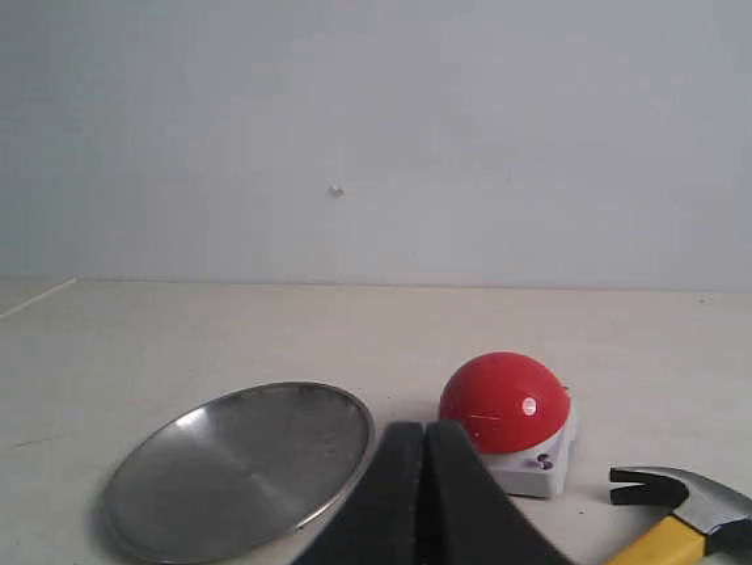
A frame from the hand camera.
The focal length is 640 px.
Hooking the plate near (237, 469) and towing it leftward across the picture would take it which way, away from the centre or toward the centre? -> away from the centre
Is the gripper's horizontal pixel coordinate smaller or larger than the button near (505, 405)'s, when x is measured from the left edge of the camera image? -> smaller
